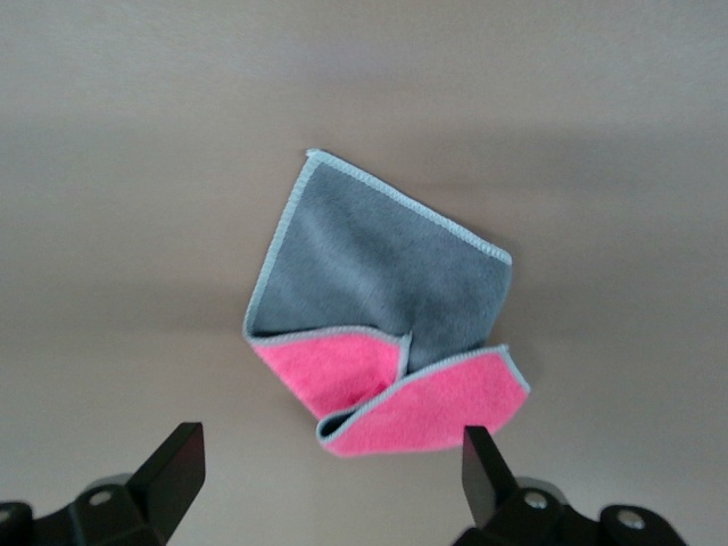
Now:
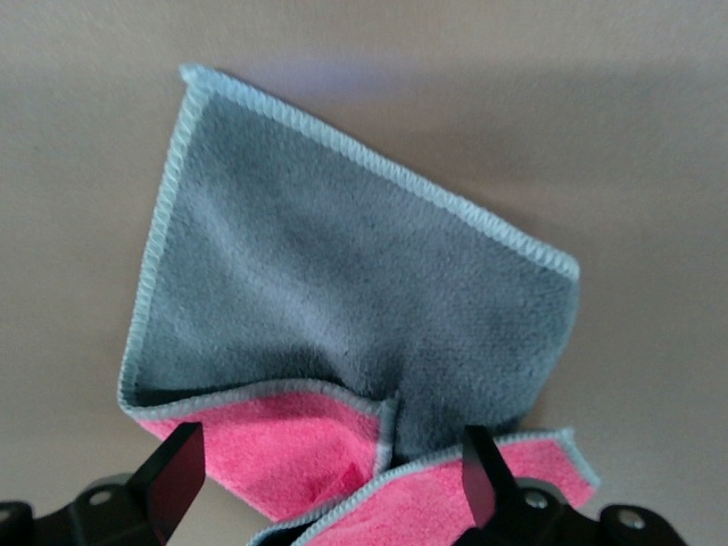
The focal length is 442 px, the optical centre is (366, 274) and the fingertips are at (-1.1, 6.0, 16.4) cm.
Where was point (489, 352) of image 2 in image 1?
[463, 304]
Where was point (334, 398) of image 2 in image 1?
[373, 336]
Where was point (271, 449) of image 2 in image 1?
[330, 371]
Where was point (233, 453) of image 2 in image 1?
[307, 372]
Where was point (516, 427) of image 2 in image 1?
[478, 346]
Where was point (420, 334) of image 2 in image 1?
[425, 296]
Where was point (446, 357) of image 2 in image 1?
[440, 309]
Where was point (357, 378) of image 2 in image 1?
[388, 323]
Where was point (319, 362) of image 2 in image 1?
[364, 314]
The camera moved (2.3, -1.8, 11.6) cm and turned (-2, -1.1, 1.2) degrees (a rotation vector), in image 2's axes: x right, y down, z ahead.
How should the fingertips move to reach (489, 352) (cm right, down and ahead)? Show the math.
Match in image 1: (463, 304)
Lens distortion: small
Without the rotation = (463, 304) rotated by (2, 1.1, -1.2) degrees = (472, 286)
Shift in y = 286 − 352 = -66 px
Pixels from centre = 286 − 274 = 12 px
Depth = (focal length × move down − pixels from centre × move ahead) ÷ shift = (442 × (-1.8) − 12 × 11.6) ÷ (-66) = (-795.6 − 139.2) ÷ (-66) = -934.8 ÷ (-66) = 14.2 cm
Right of the camera = (x − centre x) × depth ÷ focal length = (489 − 366) × 14.2 ÷ 442 = 4.0 cm
Down from the camera = (y − centre y) × depth ÷ focal length = (352 − 274) × 14.2 ÷ 442 = 2.5 cm
From the fingertips = (right, down, depth) − fingertips = (4.0, 2.5, 14.2) − (-1.1, 6.0, 16.4) = (5.1, -3.5, -2.2) cm
Between the fingers? no
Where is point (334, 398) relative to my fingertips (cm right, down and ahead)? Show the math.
Match in image 1: (373, 336)
Lens distortion: small
Without the rotation = (373, 336) rotated by (2, 1.1, -1.2) degrees = (383, 320)
Shift in y = 320 − 398 = -78 px
Pixels from centre = 320 − 274 = 46 px
Depth = (focal length × move down − pixels from centre × move ahead) ÷ shift = (442 × (-1.8) − 46 × 11.6) ÷ (-78) = (-795.6 − 533.6) ÷ (-78) = -1329.2 ÷ (-78) = 17.0 cm
Right of the camera = (x − centre x) × depth ÷ focal length = (334 − 366) × 17.0 ÷ 442 = -1.2 cm
Down from the camera = (y − centre y) × depth ÷ focal length = (398 − 274) × 17.0 ÷ 442 = 4.8 cm
From the fingertips = (right, down, depth) − fingertips = (-1.2, 4.8, 17.0) − (-1.1, 6.0, 16.4) = (-0.1, -1.2, 0.6) cm
Between the fingers? maybe
